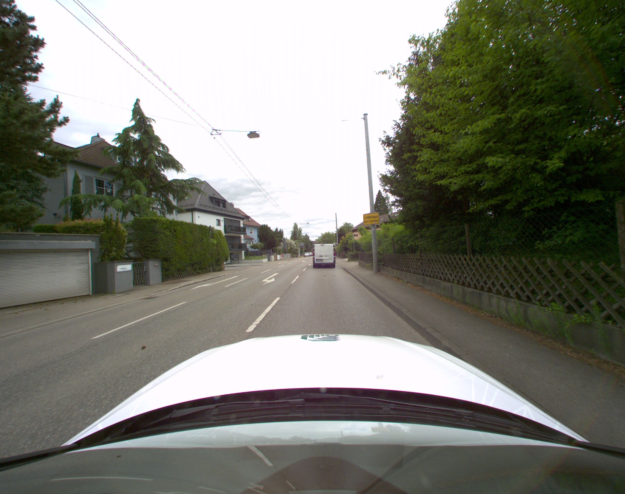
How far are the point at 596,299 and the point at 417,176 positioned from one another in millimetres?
3707

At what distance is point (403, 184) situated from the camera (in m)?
7.71

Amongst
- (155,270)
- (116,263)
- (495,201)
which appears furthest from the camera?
(155,270)

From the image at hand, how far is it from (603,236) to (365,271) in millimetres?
9634

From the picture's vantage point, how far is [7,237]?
8.18 metres

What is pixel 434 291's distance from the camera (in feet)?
21.3

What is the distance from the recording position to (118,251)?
10998 millimetres

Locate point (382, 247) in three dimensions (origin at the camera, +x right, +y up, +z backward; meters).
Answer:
(3.35, -0.08, -11.98)

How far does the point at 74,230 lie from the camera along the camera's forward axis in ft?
37.4

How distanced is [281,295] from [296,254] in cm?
6475

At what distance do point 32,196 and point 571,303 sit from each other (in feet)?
71.8

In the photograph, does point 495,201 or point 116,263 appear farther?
point 116,263

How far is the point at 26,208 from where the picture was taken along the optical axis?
699cm

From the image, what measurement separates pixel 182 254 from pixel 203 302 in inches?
351

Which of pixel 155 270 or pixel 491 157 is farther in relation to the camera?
pixel 155 270

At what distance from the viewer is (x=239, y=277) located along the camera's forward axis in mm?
14269

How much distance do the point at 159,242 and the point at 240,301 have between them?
8834 mm

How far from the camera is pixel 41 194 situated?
45.5 feet

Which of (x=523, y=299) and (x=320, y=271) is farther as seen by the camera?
(x=320, y=271)

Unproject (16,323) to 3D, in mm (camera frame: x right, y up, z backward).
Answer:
(-7883, -2024, -6139)

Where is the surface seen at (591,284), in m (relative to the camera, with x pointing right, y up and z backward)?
(3.37, -0.47, -2.87)

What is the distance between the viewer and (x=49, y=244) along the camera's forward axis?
889cm

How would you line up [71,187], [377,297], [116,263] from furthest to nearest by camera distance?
[71,187], [116,263], [377,297]
